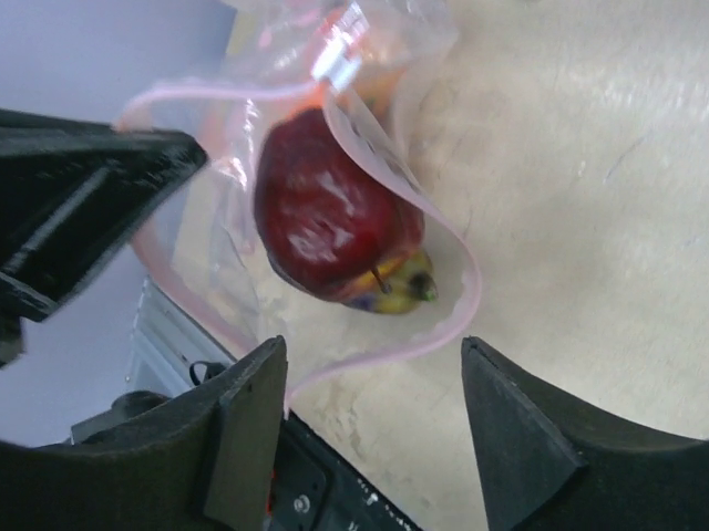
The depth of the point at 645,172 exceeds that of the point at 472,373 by 12.1 cm.
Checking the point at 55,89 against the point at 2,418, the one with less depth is the point at 55,89.
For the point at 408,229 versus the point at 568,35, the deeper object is the point at 568,35.
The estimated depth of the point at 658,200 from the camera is 24.5 cm.
